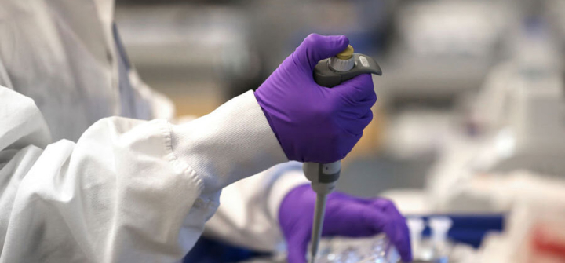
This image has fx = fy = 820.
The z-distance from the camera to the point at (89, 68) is 93.9 cm.
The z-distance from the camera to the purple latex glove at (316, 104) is 74.1 cm.
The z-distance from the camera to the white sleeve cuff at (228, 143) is 76.3 cm.
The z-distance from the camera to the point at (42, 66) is 87.0 cm.
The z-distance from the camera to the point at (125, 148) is 75.2 cm.
